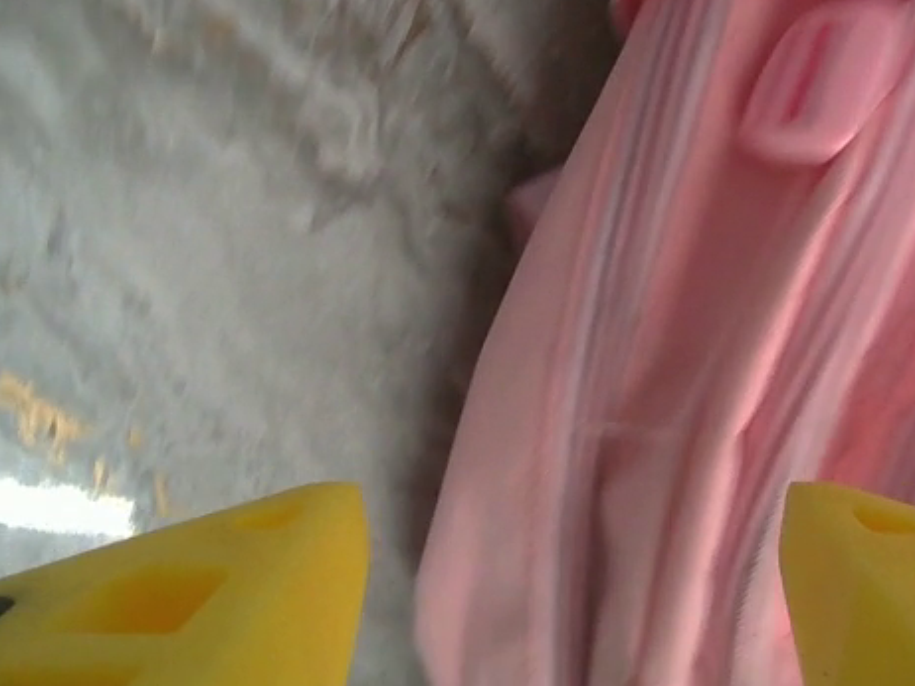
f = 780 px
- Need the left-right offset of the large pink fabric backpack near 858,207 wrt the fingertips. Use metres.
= right by 0.056
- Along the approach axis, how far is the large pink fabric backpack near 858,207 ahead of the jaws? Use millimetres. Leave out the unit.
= 73
